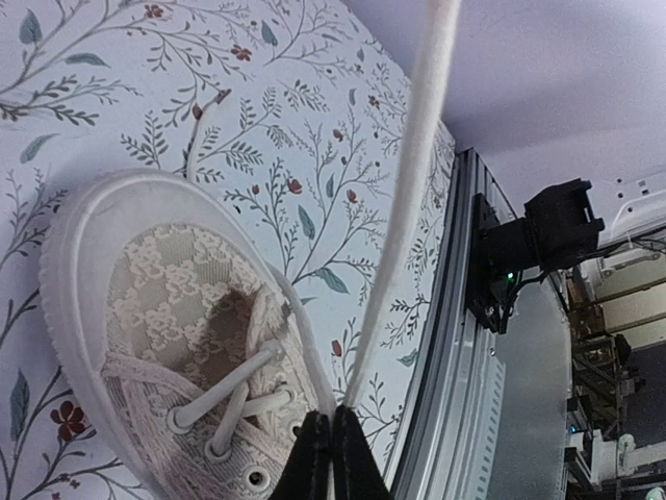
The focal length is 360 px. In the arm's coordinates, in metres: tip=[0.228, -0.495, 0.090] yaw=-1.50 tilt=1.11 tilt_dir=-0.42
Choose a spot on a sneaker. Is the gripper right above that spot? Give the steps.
Sneaker: pixel (183, 343)
Going straight down, the gripper lands at: (273, 421)
Error right in the image: about -0.029 m
Error up in the image: about 0.026 m
Image right, in the arm's axes = (cos(yaw), sin(yaw)) = (cos(-1.50), sin(-1.50)) = (0.071, -0.997)
Image up, in the arm's axes = (-sin(yaw), cos(yaw)) = (0.997, 0.071)
Move = error right * image right + error up * image up = -0.029 * (0.071, -0.997) + 0.026 * (0.997, 0.071) = (0.024, 0.031) m
Goal = tip + move = (0.228, -0.495) + (0.024, 0.031) = (0.252, -0.464) m
Length of the move = sqrt(0.024^2 + 0.031^2) = 0.039 m
Lined up (within 0.02 m)? 0.039 >= 0.02, so no
